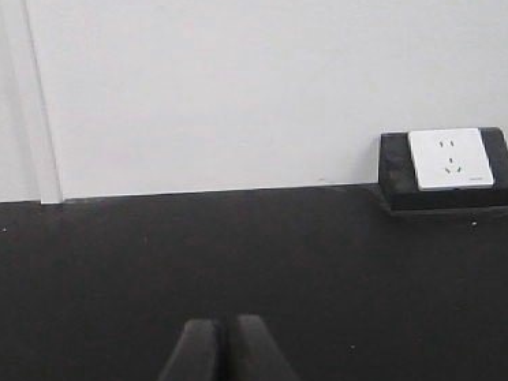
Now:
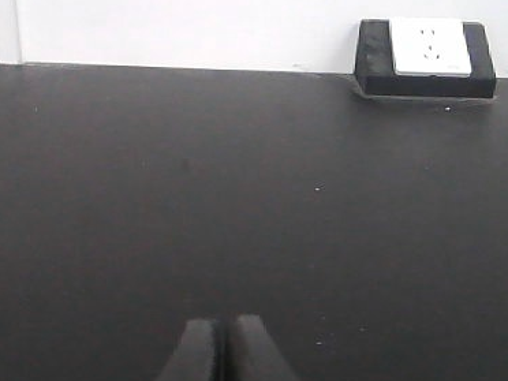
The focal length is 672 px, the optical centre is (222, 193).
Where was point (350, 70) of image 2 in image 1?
[373, 180]
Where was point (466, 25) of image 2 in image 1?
[484, 132]
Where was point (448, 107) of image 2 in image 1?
[474, 221]
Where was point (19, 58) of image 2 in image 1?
[60, 197]
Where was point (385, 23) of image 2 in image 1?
[405, 137]
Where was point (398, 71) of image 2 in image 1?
[421, 187]
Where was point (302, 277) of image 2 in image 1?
out of view
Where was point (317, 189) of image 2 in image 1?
[352, 344]
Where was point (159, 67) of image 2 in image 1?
[190, 193]
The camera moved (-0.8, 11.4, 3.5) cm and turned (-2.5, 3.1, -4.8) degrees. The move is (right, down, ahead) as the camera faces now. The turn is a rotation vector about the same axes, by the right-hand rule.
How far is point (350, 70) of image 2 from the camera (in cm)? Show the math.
Same point in image 1: (373, 180)
Lens distortion: small
Corrected for the turn = (373, 180) rotated by (2.5, -3.1, 4.8) degrees = (337, 162)
Disparity in y = 162 - 70 = 92 px
Pixels from centre = 162 - 193 = -31 px
Depth = (focal length * move down - pixels from centre * move ahead) / disparity = (672 * 11.4 - (-31) * 3.5) / 92 = (7660.8 - (-108.5)) / 92 = 7769.3 / 92 = 84.4 cm
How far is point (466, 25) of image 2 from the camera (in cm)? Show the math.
Same point in image 1: (484, 132)
Lens distortion: small
Corrected for the turn = (484, 132) rotated by (2.5, -3.1, 4.8) degrees = (449, 124)
Disparity in y = 124 - 25 = 99 px
Pixels from centre = 124 - 193 = -69 px
Depth = (focal length * move down - pixels from centre * move ahead) / disparity = (672 * 11.4 - (-69) * 3.5) / 99 = (7660.8 - (-241.5)) / 99 = 7902.3 / 99 = 79.8 cm
